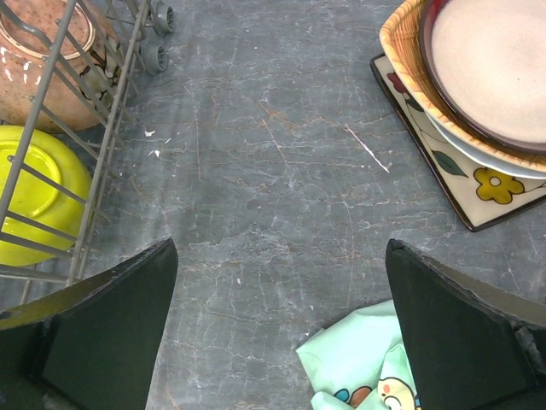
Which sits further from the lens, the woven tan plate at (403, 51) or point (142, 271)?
the woven tan plate at (403, 51)
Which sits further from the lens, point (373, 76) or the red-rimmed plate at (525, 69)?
point (373, 76)
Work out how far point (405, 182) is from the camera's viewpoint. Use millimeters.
374 mm
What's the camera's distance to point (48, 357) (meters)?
0.070 m
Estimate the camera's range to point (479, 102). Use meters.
0.317 m
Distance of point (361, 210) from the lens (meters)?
0.367 m
